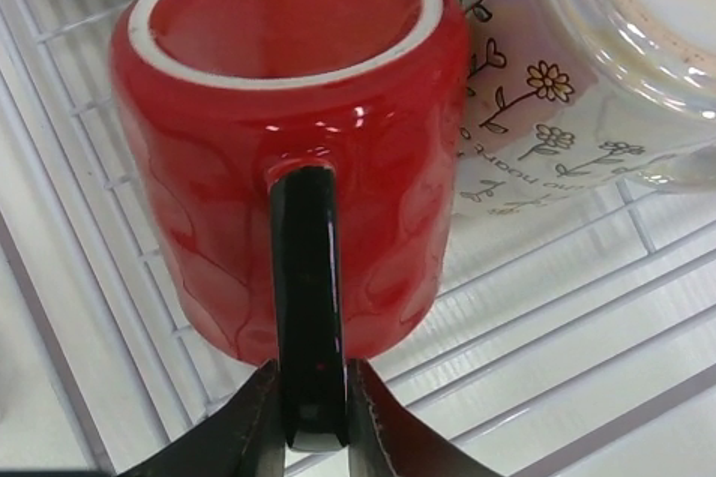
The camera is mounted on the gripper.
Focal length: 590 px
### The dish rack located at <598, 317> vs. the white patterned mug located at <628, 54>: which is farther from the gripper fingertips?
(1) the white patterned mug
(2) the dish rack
2

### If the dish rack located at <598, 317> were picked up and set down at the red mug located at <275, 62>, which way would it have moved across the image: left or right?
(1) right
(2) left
2

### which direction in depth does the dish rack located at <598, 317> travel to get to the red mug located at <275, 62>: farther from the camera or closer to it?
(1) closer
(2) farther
1

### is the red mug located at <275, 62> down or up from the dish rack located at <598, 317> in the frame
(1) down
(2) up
2

